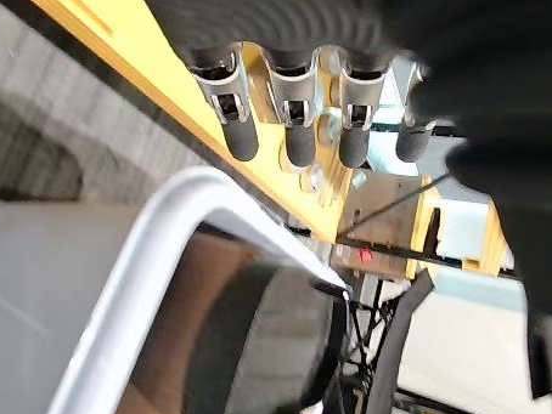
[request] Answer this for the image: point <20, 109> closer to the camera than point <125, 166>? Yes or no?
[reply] yes
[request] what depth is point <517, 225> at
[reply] roughly 5.9 centimeters
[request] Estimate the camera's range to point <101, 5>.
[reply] roughly 49.3 centimeters
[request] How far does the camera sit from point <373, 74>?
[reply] roughly 12.6 centimeters
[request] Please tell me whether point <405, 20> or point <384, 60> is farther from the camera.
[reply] point <384, 60>
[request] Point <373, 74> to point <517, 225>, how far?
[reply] roughly 8.3 centimeters
